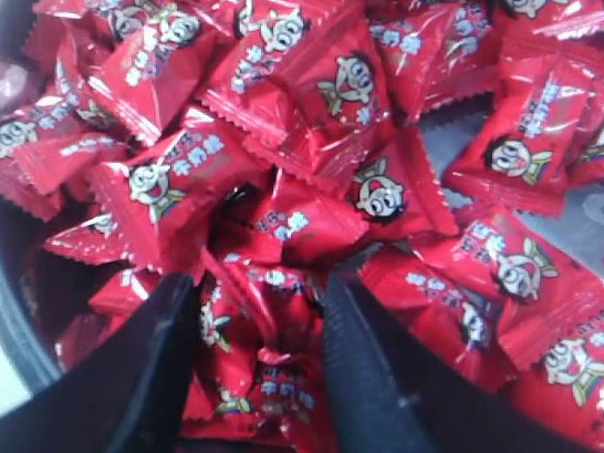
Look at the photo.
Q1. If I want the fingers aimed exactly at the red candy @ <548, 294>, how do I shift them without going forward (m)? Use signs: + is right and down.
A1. [+0.066, +0.000]

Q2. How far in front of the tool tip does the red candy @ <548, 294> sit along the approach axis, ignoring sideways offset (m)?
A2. 0.006

